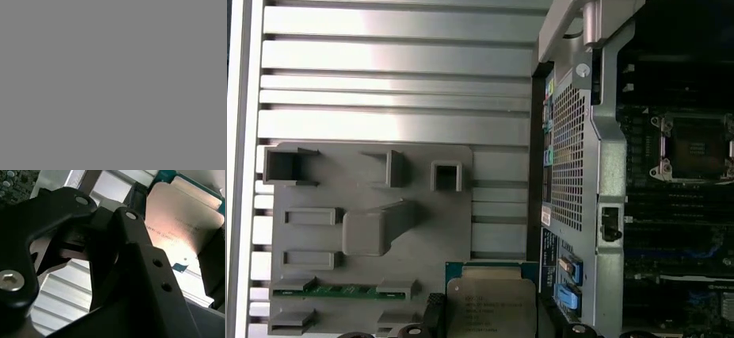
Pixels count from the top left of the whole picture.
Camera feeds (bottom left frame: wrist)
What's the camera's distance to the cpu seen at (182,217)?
Around 5.5 in.
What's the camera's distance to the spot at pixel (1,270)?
Around 2.8 in.
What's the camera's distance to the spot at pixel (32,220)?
Around 3.6 in.
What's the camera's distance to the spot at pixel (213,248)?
Around 5.5 in.
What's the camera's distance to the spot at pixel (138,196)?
Around 5.4 in.
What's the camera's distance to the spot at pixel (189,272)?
Around 16.1 in.
